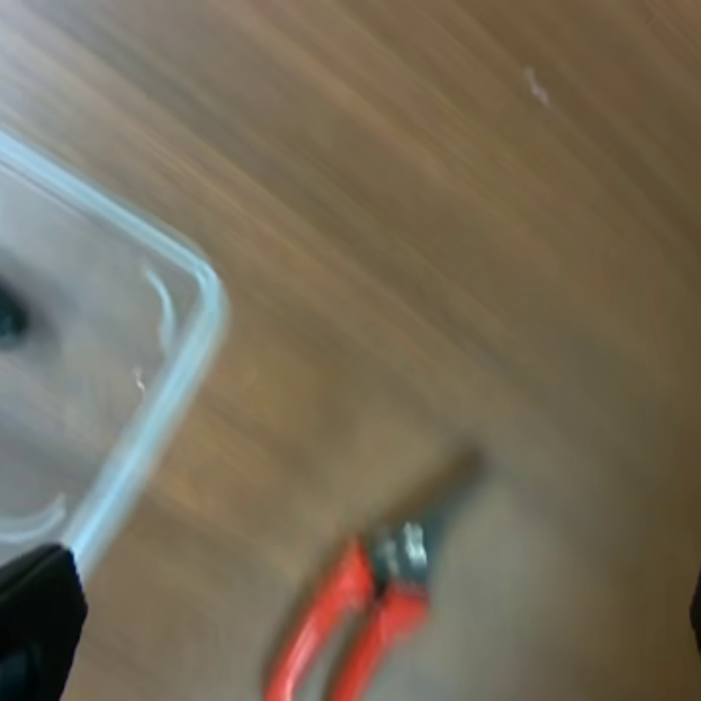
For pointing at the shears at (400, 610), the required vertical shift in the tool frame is down.
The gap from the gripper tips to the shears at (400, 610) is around 26 centimetres.
